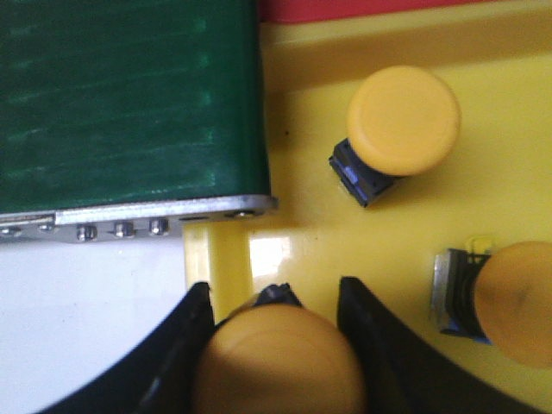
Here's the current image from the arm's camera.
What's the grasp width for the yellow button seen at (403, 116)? 37 millimetres
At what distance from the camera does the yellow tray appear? 215 millimetres
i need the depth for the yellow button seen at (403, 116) 144 millimetres
